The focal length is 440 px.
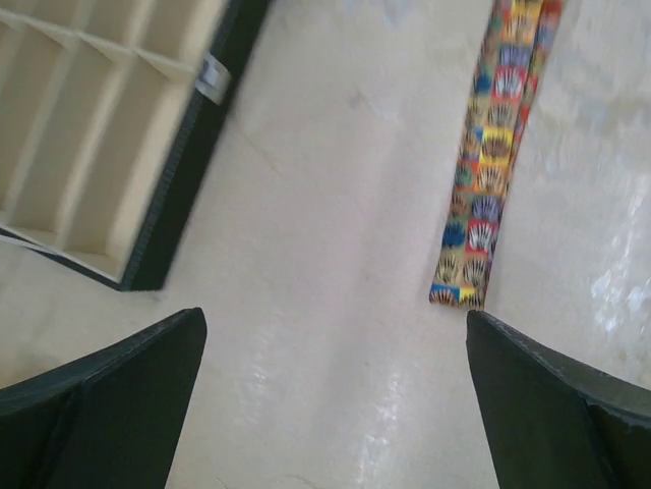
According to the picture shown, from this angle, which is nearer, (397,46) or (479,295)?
(479,295)

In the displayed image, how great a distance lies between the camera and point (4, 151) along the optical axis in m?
0.403

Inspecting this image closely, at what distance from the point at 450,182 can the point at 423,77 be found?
83 millimetres

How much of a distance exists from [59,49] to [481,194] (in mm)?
382

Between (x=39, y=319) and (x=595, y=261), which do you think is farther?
(x=39, y=319)

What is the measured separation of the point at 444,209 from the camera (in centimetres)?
31.3

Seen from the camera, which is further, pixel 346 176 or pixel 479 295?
pixel 346 176

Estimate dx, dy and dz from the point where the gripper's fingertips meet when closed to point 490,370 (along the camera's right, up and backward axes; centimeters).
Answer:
(4.3, -1.0, 3.0)

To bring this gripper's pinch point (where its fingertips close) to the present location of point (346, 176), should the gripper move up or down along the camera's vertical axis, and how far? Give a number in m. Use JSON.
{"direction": "up", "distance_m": 0.076}

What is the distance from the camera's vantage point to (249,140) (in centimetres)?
36.1

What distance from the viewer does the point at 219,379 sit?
0.350m

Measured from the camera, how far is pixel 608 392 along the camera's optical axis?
3.02 inches

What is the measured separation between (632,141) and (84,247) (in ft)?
1.374

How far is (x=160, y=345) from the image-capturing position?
11.7cm

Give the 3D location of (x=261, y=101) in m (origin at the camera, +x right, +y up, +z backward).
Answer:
(-0.051, 0.116, -0.361)

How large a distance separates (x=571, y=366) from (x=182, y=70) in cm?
32.9

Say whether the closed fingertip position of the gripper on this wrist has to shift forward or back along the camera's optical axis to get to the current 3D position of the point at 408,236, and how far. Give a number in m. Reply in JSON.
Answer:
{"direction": "forward", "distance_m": 0.170}

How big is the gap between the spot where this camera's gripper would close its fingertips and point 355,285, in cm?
17.9

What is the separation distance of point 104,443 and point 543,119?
314 mm

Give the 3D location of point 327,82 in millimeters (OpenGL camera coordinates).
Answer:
(2, 128, -347)

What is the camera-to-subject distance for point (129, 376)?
102 mm

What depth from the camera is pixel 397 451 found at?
308 millimetres

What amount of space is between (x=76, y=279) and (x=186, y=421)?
0.520ft

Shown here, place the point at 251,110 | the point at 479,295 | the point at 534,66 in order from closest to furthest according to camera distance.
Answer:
the point at 479,295 < the point at 534,66 < the point at 251,110

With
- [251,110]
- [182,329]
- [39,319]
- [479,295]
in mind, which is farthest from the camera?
[39,319]

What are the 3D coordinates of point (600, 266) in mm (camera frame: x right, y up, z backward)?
(184, -15, -281)

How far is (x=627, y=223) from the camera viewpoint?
10.95 inches
